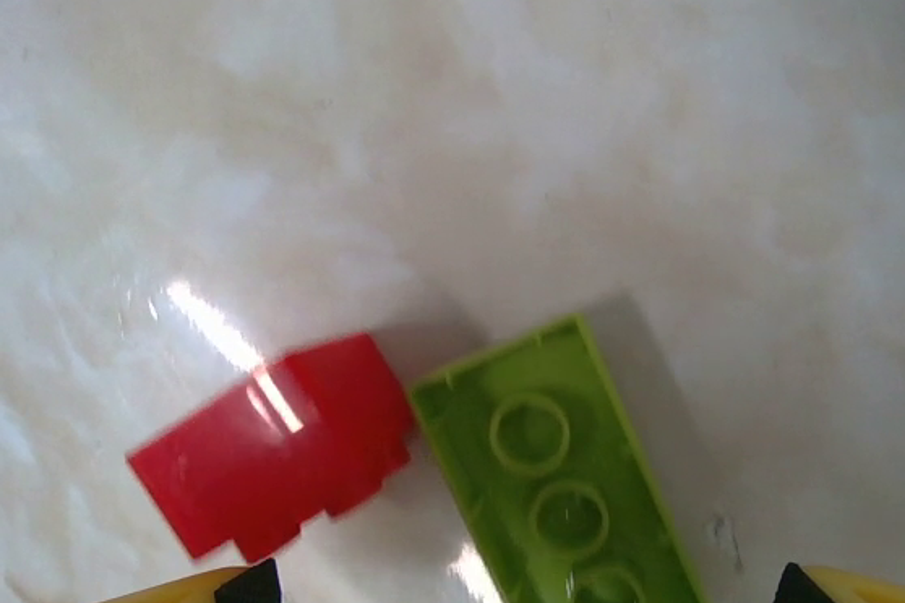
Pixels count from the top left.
### Scanning the image like a line of English text, which would you come to first, the lime green brick near (524, 423) or the red lego near (300, 441)?
the red lego

### Would light from a torch held at the red lego near (300, 441) have to travel left or right across the picture to reach the lime green brick near (524, 423)?
right

